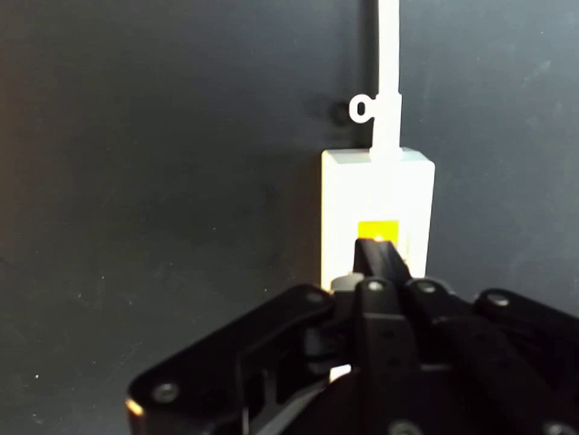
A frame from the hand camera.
Distance of the point at (118, 348) relative to the point at (105, 406)?
A) 4.7 cm
B) 7.4 cm
Answer: A)
Which one is farther, camera-wise: the point at (204, 386) or the point at (138, 129)?
A) the point at (204, 386)
B) the point at (138, 129)
Answer: B)
Estimate the camera's range to the point at (407, 150).
A) 23.8 cm
B) 12.1 cm
Answer: A)
Determine the distance from the point at (276, 252) to the point at (407, 150).
A) 4.5 cm
B) 9.4 cm
C) 41.2 cm
D) 19.7 cm
Answer: B)
